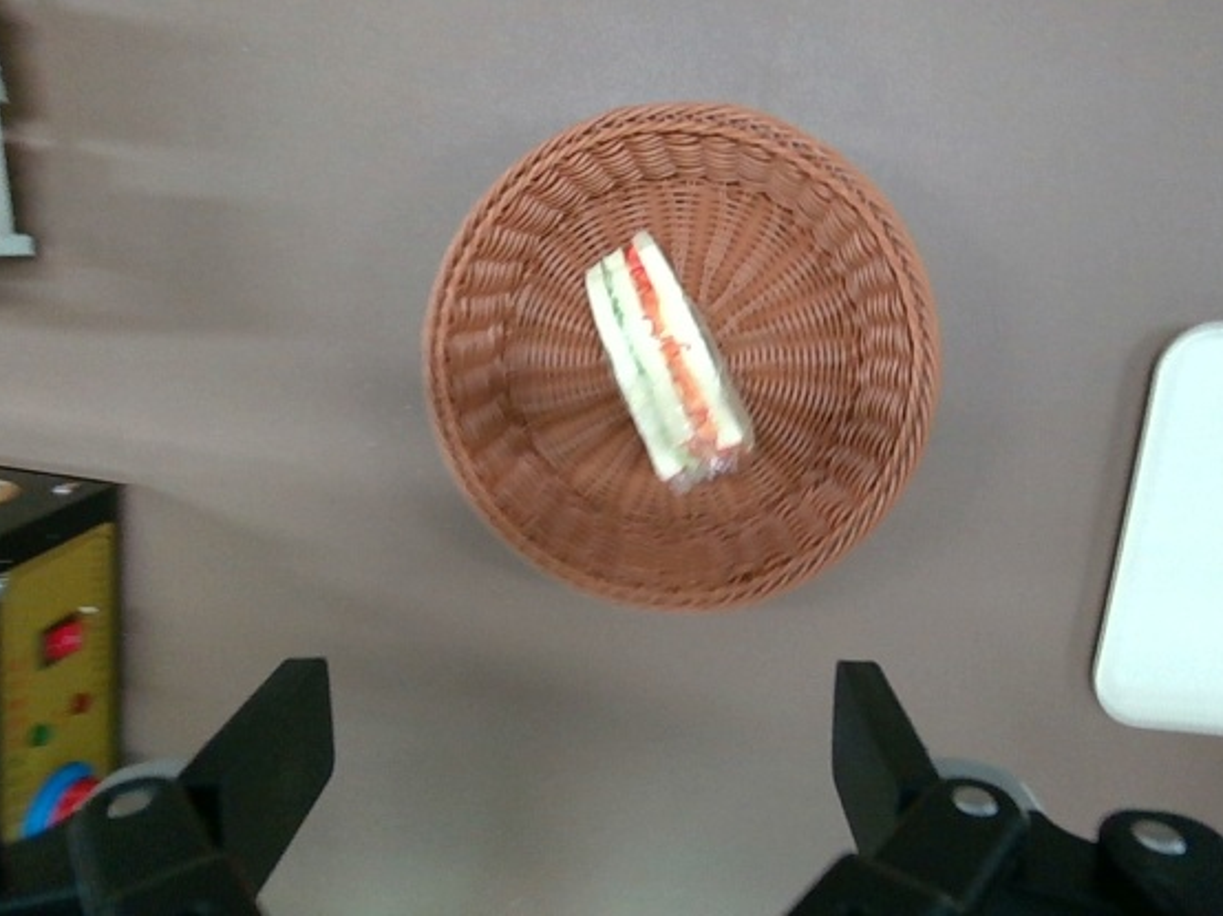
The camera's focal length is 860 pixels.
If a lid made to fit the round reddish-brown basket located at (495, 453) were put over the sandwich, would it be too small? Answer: no
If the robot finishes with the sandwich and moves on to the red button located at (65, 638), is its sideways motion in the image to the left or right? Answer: left
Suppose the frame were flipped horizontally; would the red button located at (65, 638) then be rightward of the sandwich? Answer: yes
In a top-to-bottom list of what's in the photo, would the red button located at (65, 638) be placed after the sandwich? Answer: yes
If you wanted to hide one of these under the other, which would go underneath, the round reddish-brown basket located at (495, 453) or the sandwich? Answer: the sandwich
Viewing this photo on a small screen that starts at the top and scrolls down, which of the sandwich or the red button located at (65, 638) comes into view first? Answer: the sandwich
